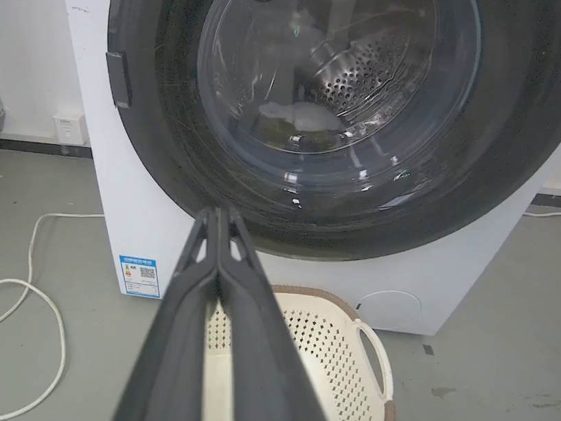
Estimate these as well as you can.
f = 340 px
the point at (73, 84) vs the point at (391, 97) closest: point at (391, 97)
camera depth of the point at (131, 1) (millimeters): 309
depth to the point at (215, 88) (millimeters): 411
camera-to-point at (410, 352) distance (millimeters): 686
